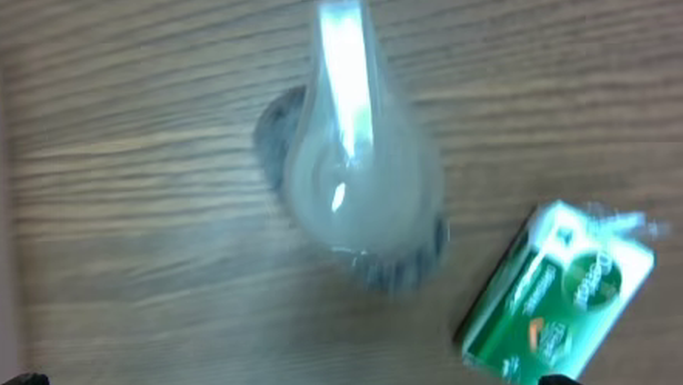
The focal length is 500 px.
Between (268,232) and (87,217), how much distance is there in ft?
0.342

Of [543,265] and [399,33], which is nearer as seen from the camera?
[543,265]

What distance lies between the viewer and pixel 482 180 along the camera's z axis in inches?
10.88

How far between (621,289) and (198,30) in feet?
0.824

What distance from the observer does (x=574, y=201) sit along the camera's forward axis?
27.7cm

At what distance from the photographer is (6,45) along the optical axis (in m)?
0.271

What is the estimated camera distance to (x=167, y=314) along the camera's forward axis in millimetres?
271

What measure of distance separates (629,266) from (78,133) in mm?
293

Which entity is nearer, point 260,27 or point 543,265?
point 543,265

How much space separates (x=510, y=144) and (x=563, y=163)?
0.029 meters

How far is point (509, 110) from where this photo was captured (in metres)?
0.277

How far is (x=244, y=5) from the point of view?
275 mm

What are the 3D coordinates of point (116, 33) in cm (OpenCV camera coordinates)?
(-12.6, -8.9, 27.3)

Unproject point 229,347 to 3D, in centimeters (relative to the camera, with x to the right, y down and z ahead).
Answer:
(-6.3, 8.7, 27.1)

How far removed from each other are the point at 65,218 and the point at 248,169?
10.9 cm

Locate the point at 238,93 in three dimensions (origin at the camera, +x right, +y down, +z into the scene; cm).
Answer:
(-5.7, -5.4, 27.4)

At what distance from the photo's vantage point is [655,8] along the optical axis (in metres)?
0.280

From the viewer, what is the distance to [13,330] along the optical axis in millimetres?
257

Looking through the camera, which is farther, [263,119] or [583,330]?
[263,119]

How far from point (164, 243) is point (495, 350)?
0.181 m

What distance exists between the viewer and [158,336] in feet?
0.887
